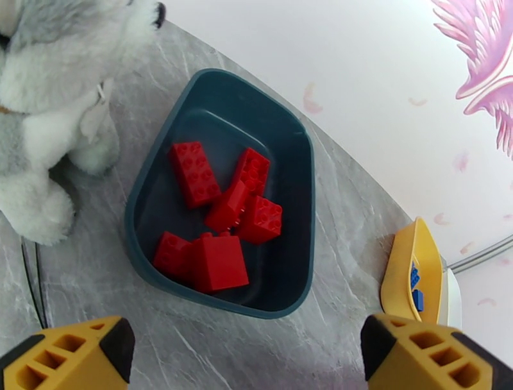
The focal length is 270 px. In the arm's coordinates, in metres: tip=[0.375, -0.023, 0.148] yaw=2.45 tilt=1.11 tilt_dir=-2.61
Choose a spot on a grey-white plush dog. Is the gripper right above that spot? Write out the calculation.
Grey-white plush dog: pixel (45, 110)
Spot straight below the gripper: (154, 331)
Error right in the image ≈ -0.102 m
Error up in the image ≈ 0.075 m
Image right, in the arm's axes = (cos(yaw), sin(yaw)) = (cos(2.45), sin(2.45)) = (-0.770, 0.638)
Image up, in the arm's axes = (-sin(yaw), cos(yaw)) = (-0.638, -0.770)
Move = error right × image right + error up × image up = -0.102 × (-0.770, 0.638) + 0.075 × (-0.638, -0.770) = (0.031, -0.123) m
Target = tip + move = (0.375, -0.023) + (0.031, -0.123) = (0.406, -0.146) m
Length of the move = √(0.031² + (-0.123)²) = 0.127 m
Lined up (within 0.02 m)? 0.127 ≥ 0.02, so no
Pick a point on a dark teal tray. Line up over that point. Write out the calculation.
Dark teal tray: pixel (302, 147)
Spot straight below the gripper: (154, 331)
Error right in the image ≈ 0.134 m
Error up in the image ≈ 0.214 m
Image right, in the arm's axes = (cos(yaw), sin(yaw)) = (cos(2.45), sin(2.45)) = (-0.770, 0.638)
Image up, in the arm's axes = (-sin(yaw), cos(yaw)) = (-0.638, -0.770)
Move = error right × image right + error up × image up = 0.134 × (-0.770, 0.638) + 0.214 × (-0.638, -0.770) = (-0.240, -0.079) m
Target = tip + move = (0.375, -0.023) + (-0.240, -0.079) = (0.135, -0.102) m
Length of the move = √((-0.240)² + (-0.079)²) = 0.253 m
Lined up to begin with (within 0.02 m)? 0.253 ≥ 0.02, so no
